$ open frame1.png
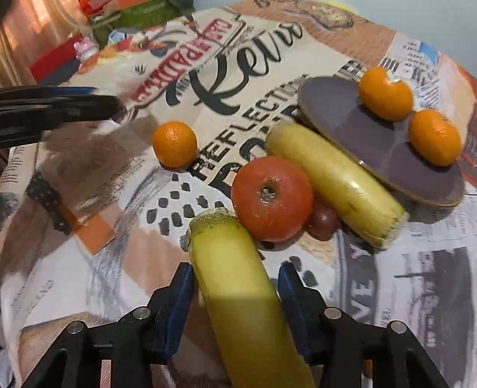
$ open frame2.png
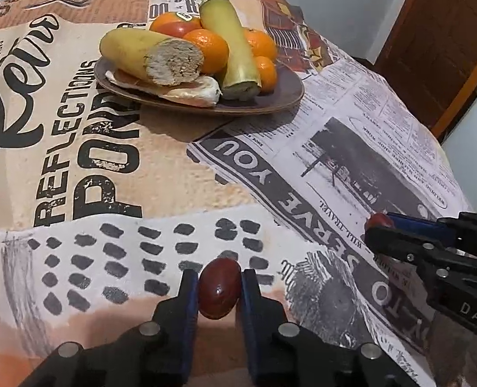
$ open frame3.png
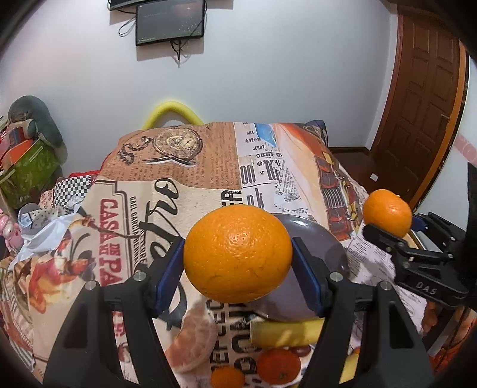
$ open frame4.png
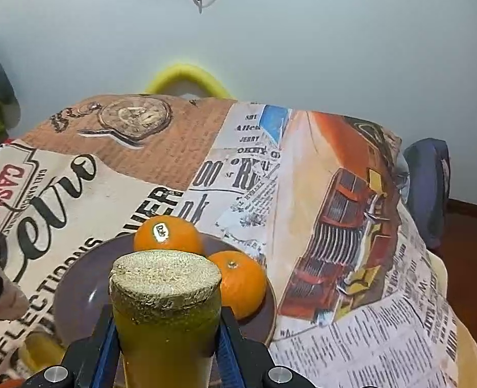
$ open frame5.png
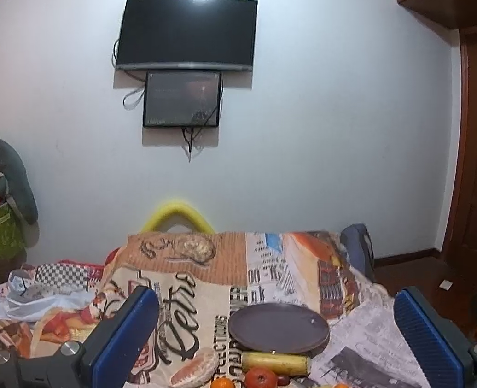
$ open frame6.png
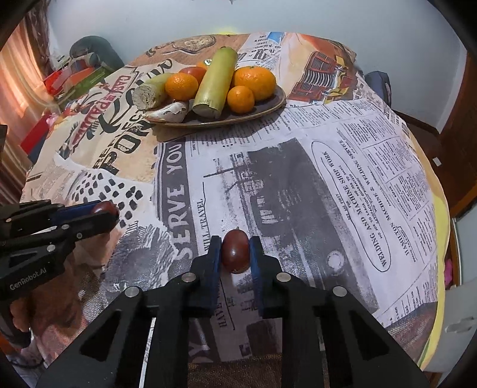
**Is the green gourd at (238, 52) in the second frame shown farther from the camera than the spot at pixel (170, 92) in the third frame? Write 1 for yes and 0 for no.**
0

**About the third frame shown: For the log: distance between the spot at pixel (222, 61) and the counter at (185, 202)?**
1032 millimeters

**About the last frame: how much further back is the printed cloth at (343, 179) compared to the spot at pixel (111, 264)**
26 millimeters

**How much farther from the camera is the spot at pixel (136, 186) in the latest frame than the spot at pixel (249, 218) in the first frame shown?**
40 millimeters

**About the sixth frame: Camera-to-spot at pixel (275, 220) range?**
133 millimeters

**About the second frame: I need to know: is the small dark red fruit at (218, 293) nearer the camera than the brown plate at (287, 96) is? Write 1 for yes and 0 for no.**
1

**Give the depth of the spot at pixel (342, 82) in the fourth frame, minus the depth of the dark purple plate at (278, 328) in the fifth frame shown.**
692 millimeters

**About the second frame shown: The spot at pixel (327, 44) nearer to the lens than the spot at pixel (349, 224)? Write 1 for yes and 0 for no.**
0

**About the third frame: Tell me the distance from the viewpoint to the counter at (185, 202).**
333 millimeters

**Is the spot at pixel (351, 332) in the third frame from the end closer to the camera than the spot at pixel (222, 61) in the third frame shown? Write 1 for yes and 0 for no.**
1

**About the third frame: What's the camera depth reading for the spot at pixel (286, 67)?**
1045 millimeters

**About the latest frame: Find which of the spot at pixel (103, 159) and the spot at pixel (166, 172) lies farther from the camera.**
The spot at pixel (103, 159)

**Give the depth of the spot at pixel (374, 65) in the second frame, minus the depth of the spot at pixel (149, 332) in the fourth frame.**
1758 millimeters

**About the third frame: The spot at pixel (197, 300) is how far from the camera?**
206 millimeters

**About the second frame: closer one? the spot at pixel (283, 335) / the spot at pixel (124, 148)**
The spot at pixel (283, 335)

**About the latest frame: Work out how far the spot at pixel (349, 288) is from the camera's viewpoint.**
93 millimeters

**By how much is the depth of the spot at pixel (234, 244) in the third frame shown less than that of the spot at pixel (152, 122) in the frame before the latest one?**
1283 millimeters

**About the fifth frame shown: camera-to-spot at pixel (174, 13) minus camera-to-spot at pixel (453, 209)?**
-563 millimeters

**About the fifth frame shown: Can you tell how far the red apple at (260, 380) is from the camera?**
339 millimeters

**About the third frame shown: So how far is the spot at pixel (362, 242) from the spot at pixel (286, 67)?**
1250 millimeters

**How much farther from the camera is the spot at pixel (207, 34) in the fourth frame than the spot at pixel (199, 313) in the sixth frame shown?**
1081 millimeters

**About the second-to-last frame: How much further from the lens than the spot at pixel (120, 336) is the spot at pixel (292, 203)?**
1602 millimeters

